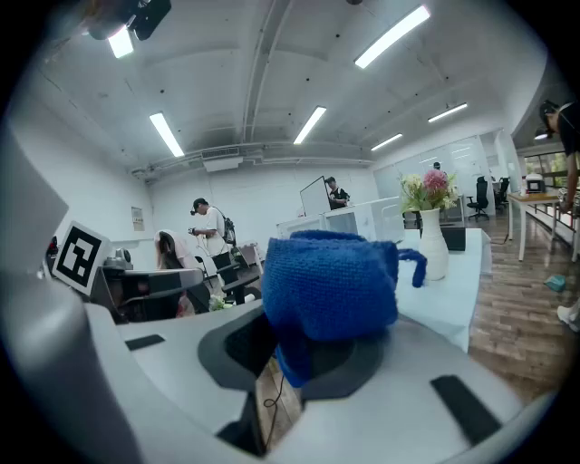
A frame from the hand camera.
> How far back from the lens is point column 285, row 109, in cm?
The depth is 277.0 cm.
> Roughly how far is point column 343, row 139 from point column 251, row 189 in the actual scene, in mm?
approx 4131 mm
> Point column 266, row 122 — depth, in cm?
I'd estimate 313.1 cm.
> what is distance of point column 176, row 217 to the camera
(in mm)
Maybe 3197 mm.
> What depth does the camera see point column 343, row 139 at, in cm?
468.2 cm or so.
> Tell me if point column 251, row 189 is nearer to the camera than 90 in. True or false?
False.
